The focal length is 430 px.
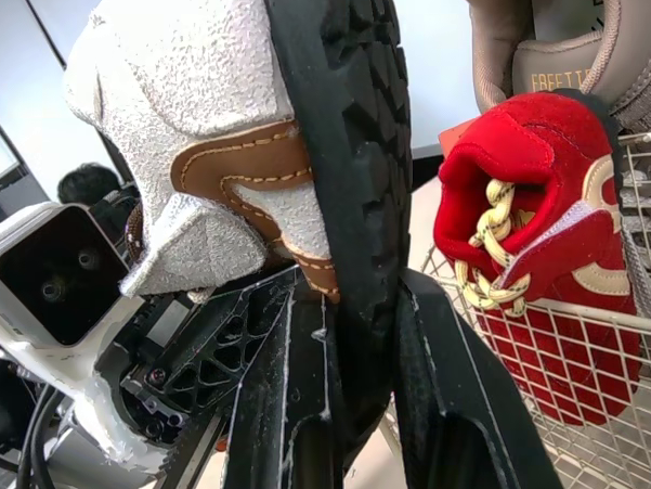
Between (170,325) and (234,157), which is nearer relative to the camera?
(234,157)

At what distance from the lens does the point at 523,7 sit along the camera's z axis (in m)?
0.21

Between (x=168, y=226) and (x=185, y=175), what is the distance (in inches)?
0.79

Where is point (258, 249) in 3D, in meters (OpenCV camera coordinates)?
(-0.016, 0.001, 0.098)

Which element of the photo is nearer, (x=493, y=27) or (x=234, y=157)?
(x=234, y=157)

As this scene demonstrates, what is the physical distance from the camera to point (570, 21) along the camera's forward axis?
0.682 feet

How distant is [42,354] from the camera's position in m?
0.15

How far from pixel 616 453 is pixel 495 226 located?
167 mm

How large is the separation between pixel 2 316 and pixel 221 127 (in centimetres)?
12.6

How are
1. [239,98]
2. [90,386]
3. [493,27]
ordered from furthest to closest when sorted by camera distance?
[493,27] → [90,386] → [239,98]

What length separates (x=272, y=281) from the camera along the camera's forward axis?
0.14m

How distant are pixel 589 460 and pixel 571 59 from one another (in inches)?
8.66

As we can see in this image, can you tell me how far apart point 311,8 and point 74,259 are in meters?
0.14

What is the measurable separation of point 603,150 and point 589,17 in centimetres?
9.0

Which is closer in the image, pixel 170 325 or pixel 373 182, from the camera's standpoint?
pixel 373 182

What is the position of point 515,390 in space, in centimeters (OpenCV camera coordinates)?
(2.8, 2.2, 6.3)

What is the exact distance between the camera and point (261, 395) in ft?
0.21

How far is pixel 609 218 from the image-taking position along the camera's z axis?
0.512 feet

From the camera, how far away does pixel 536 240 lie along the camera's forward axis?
15.7 cm

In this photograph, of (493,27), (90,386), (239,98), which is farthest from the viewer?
(493,27)

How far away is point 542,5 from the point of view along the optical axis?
208mm

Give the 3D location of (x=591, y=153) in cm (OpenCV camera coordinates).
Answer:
(9.9, -3.4, 15.7)

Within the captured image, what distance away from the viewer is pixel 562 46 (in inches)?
7.60
